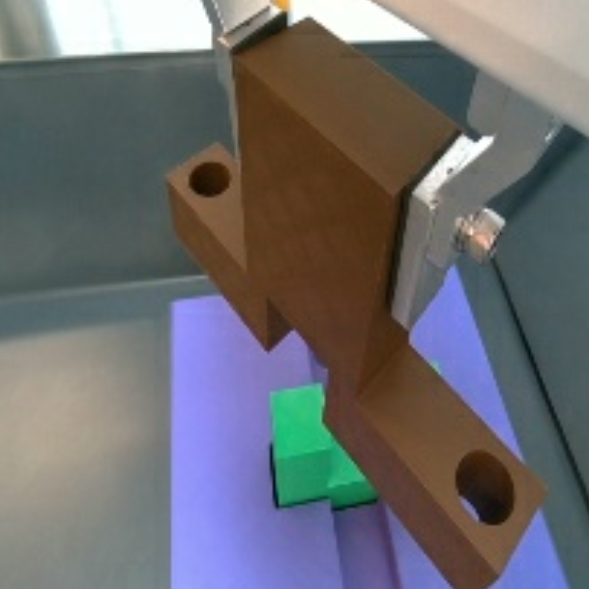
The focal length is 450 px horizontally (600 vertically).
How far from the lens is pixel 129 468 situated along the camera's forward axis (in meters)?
0.342

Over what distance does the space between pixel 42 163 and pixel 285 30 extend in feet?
0.972

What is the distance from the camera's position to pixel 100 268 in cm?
41.3

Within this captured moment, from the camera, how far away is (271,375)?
0.322 meters

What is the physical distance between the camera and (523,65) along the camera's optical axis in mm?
69

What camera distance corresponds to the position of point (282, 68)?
0.423ft

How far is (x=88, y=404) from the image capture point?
0.366 m

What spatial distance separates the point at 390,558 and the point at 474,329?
14.5 centimetres

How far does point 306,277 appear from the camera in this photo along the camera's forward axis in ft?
0.493

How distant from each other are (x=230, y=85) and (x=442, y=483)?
0.381 feet

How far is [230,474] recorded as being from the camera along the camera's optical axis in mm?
287

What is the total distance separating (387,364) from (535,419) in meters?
0.270

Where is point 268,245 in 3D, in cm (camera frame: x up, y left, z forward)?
(1.3, 0.9, 16.2)

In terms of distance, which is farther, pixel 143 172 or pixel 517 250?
pixel 517 250

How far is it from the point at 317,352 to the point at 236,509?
0.478 ft

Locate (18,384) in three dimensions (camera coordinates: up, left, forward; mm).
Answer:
(-55, 225, 373)

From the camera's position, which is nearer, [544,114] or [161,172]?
[544,114]

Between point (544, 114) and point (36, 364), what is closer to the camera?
point (544, 114)

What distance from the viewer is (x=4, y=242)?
38.8 cm

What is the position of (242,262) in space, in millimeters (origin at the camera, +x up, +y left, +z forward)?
(10, 22, 190)

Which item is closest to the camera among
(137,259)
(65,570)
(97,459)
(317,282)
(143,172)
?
(317,282)

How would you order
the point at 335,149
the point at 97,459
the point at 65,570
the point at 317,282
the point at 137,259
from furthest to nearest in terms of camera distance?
1. the point at 137,259
2. the point at 97,459
3. the point at 65,570
4. the point at 317,282
5. the point at 335,149

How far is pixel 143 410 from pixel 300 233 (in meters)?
0.268
